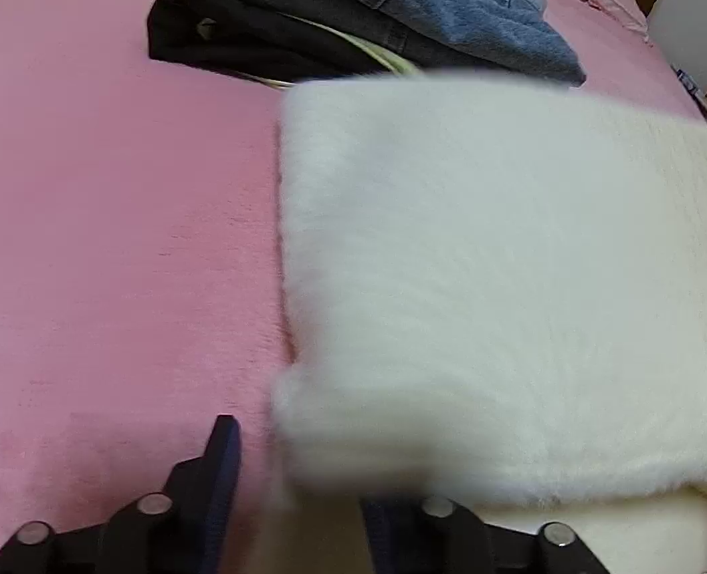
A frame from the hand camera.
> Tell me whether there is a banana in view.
No, there isn't.
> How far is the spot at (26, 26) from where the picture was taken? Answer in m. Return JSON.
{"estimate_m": 0.224}
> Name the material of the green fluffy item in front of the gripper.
The fluffy item is white rather than green, and it looks like a plush, furry fabric.
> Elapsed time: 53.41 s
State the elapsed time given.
The elapsed time is 53.41 s.
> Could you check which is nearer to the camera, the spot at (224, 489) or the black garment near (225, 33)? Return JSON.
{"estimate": "spot at (224, 489)"}
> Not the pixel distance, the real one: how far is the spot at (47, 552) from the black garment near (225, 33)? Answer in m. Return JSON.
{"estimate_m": 0.267}
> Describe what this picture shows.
A two-fingered gripper is at a fluffy white folded item on a pink fabric surface, with dark and denim-blue folded fabric behind it.
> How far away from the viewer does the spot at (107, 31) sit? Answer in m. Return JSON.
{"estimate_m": 0.231}
